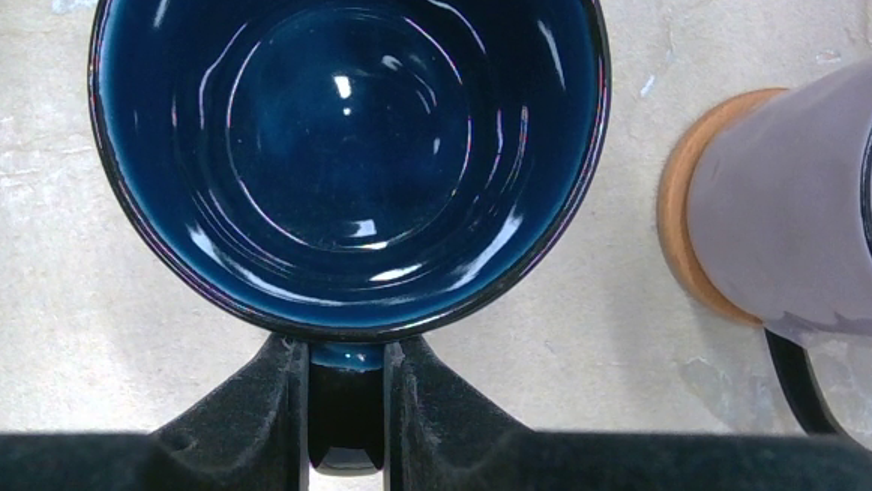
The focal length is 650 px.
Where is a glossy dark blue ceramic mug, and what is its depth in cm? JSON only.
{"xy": [348, 45], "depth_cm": 15.3}
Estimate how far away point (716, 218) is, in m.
0.22
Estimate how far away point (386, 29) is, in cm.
15.2
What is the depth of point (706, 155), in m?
0.23
